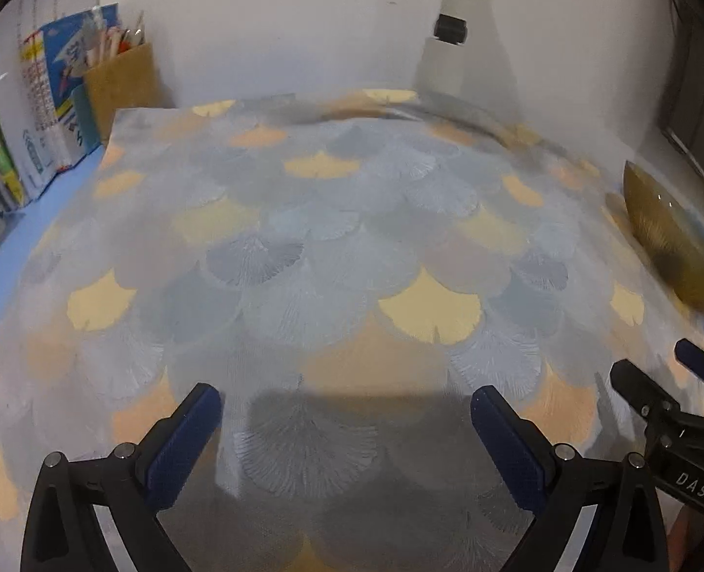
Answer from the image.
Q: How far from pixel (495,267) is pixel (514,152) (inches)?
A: 8.4 inches
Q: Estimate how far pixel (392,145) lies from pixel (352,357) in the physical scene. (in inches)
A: 7.4 inches
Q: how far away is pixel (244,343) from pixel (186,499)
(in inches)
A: 2.9 inches
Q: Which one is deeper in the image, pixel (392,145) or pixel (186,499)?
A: pixel (392,145)
